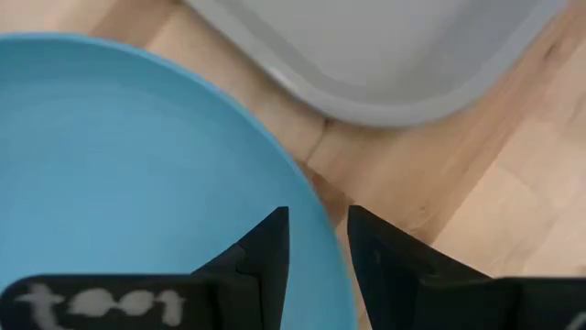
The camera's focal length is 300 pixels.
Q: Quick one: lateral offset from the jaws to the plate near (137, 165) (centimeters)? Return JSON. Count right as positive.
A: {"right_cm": -8.6}
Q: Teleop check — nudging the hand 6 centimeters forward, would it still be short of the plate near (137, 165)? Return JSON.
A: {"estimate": false}
